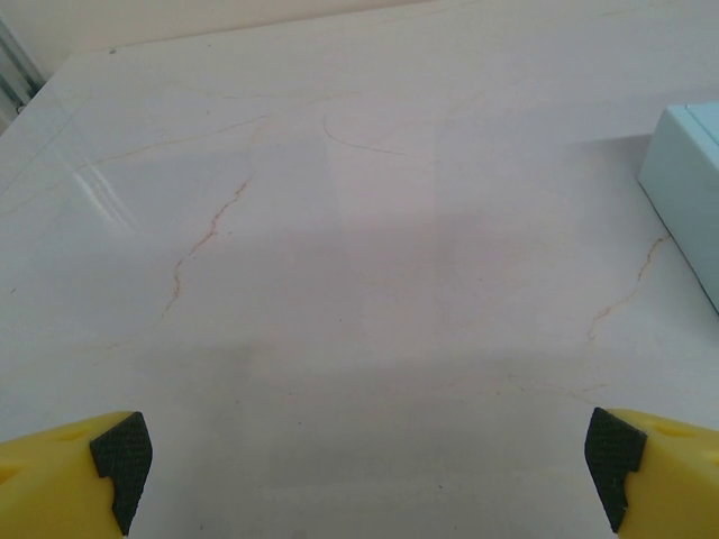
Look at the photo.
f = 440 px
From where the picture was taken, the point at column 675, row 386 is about 15.1 centimeters away.
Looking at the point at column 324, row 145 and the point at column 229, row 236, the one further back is the point at column 324, row 145.
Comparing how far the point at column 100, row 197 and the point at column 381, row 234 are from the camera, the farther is the point at column 100, row 197.
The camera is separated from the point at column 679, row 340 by 16.1 centimeters.
